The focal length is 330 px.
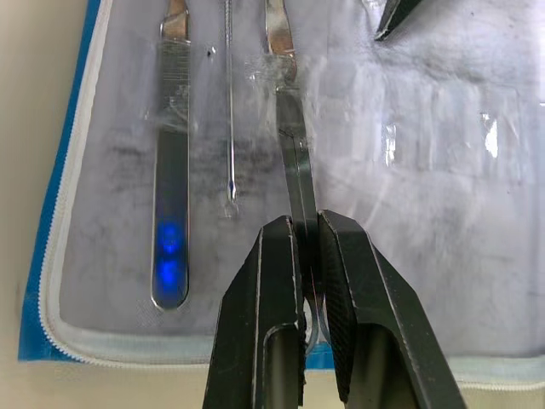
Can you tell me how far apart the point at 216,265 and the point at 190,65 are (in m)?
0.070

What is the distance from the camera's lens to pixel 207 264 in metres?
0.104

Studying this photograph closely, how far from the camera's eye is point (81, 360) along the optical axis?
10.2cm

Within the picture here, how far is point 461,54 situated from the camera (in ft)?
0.430

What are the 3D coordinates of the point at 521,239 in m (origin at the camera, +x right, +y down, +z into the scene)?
(0.099, 0.015, 0.129)

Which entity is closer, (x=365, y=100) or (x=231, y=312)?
(x=231, y=312)

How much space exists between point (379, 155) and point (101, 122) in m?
0.095

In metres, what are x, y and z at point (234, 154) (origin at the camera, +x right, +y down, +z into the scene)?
(-0.012, -0.016, 0.110)

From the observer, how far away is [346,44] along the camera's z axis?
0.123m

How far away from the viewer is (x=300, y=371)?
0.062 metres

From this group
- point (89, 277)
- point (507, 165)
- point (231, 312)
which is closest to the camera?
point (231, 312)

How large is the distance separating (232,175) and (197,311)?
44 mm

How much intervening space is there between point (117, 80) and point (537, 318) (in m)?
0.174

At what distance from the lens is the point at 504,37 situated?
0.449 feet

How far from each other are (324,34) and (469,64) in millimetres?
61

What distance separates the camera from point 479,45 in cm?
13.3

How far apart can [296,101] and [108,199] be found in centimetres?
7.1

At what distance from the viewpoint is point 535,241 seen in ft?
0.430

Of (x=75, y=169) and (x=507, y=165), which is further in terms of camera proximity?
(x=507, y=165)

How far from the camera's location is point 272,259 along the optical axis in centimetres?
7.1

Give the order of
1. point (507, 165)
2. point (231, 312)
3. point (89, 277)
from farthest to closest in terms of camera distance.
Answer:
point (507, 165), point (89, 277), point (231, 312)

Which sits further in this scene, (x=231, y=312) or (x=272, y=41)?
(x=272, y=41)

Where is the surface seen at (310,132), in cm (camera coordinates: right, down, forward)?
(1.3, -2.4, 11.4)
